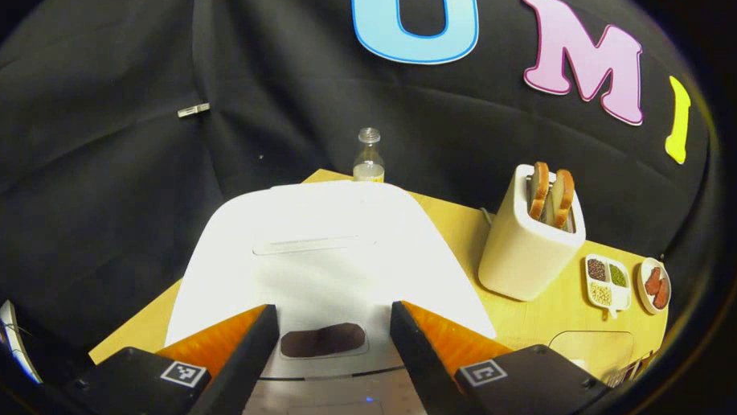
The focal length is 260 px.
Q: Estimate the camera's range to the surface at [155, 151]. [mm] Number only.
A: 548
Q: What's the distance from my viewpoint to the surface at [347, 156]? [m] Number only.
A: 0.657
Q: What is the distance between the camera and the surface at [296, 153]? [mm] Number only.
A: 700
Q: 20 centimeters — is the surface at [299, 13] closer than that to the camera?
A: No.
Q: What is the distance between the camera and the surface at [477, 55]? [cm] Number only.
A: 41.4
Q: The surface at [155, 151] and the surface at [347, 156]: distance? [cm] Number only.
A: 58.0
